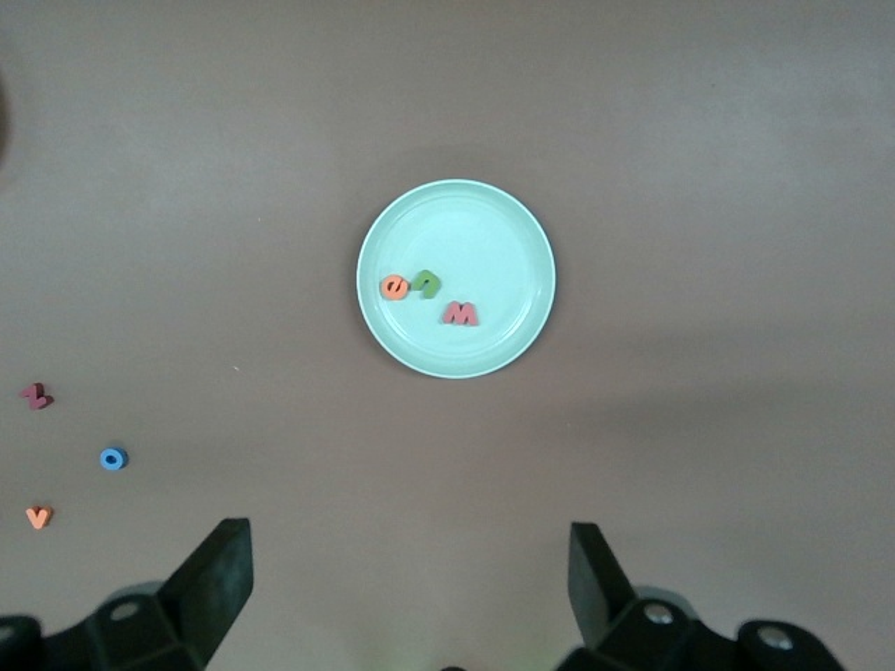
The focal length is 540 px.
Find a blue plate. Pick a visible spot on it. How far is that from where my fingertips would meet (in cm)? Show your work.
Where the fingertips would meet: pixel (415, 534), depth ≈ 16.4 cm
Blue plate: pixel (464, 231), depth ≈ 55.0 cm
Ahead = object depth - fingertip depth = 55.0 - 16.4 = 38.6 cm
Right of the fingertips ≈ 2.5 cm
Down from the fingertips ≈ -16.8 cm
Straight-line distance = √(ahead² + right² + down²) = √(38.6² + 2.5² + (-16.8)²) = 42.2 cm
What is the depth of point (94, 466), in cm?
59.7
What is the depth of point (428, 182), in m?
0.545
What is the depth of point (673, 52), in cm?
52.6
